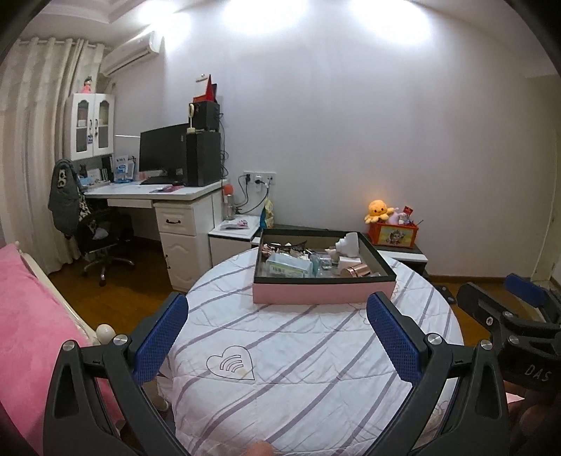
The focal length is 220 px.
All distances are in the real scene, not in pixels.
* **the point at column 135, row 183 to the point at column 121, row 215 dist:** 0.32 m
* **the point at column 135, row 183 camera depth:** 1.64 m
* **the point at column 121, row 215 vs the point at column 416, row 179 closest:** the point at column 416, row 179
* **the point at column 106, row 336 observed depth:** 0.41 m
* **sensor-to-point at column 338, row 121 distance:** 1.33 m
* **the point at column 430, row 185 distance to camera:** 1.33 m
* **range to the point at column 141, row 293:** 1.37 m
